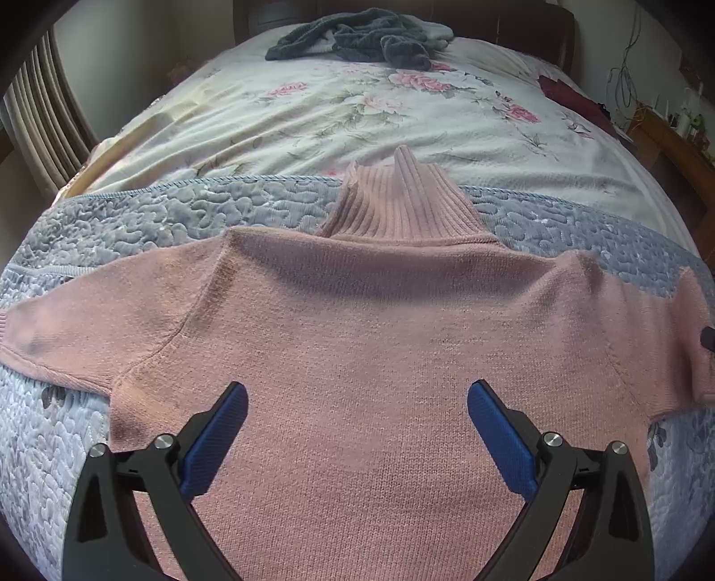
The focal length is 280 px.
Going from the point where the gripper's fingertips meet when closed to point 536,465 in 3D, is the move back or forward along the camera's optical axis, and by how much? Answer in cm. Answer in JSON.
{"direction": "back", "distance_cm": 7.3}

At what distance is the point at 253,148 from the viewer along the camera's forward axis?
33.3 cm

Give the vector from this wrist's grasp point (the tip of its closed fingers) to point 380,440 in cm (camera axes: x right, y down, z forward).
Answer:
(1.5, 5.2, 3.0)

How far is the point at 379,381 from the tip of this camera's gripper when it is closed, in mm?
58

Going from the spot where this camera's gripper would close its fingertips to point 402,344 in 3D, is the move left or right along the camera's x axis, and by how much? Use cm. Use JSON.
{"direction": "right", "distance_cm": 3.4}

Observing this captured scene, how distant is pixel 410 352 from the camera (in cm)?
19.5

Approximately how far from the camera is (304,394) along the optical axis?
7.04 inches

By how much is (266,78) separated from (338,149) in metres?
0.47

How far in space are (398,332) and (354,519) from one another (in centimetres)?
13.7

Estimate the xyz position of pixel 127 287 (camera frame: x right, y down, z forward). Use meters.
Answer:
(-0.236, -0.018, 0.208)

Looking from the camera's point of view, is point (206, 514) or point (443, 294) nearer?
point (206, 514)

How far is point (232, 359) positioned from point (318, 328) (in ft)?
0.23

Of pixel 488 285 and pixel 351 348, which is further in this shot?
pixel 488 285

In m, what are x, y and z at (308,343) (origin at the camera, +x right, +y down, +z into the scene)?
(-0.037, 0.029, 0.202)

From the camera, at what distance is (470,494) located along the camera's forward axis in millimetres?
135

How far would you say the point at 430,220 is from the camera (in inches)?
9.76

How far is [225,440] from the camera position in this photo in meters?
0.08

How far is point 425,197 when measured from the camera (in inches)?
10.18

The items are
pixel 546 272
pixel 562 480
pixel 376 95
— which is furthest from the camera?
pixel 376 95

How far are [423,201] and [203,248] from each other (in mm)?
225

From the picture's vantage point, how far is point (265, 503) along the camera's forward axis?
0.13 meters

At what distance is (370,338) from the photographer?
0.662ft

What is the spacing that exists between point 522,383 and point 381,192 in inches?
9.13

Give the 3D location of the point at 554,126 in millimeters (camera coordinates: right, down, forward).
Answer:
(463, -416, 415)

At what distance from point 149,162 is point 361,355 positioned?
0.48 metres

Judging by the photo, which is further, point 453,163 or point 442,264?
point 453,163

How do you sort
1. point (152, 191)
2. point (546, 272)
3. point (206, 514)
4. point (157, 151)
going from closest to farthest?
point (206, 514), point (546, 272), point (152, 191), point (157, 151)
